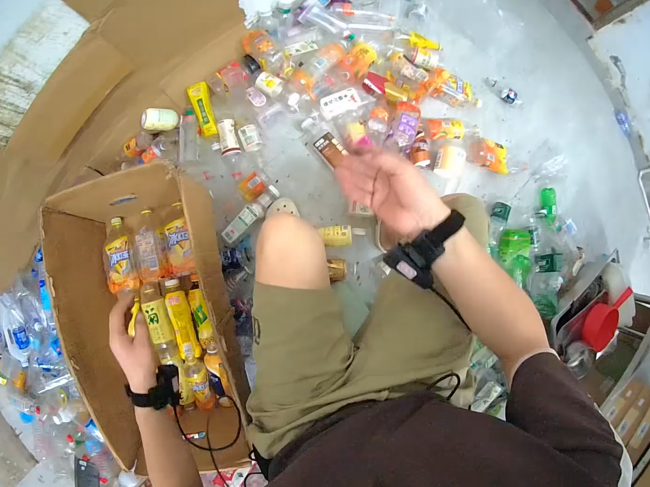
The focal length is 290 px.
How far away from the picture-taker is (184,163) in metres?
0.760

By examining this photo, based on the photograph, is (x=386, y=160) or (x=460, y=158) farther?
(x=460, y=158)

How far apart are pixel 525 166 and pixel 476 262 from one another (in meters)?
0.867

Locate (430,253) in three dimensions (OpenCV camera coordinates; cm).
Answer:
(11.9, 1.1, 31.1)

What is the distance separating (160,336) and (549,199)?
1.339 metres

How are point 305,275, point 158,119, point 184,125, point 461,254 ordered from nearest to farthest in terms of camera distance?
point 461,254 < point 305,275 < point 158,119 < point 184,125

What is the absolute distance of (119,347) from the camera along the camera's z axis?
0.306 metres

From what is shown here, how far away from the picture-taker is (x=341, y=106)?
0.763 metres

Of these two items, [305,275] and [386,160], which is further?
[305,275]

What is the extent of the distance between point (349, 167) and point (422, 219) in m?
0.115

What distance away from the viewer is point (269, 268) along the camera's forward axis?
373mm

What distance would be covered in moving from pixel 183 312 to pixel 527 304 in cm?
71.3

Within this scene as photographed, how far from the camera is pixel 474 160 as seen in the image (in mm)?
799

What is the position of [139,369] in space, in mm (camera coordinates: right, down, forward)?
(-256, 175, 311)

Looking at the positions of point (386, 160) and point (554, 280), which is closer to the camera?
point (386, 160)

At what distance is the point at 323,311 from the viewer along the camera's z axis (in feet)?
1.258

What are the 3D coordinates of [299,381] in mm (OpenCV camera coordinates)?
(-34, 192, 369)

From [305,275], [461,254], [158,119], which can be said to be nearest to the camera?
[461,254]

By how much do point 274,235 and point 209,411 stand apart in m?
0.594

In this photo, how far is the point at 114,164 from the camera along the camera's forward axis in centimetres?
70.2

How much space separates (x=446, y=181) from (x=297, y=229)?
0.574m

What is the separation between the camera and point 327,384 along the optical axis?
0.380 metres

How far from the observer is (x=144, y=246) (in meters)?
0.604
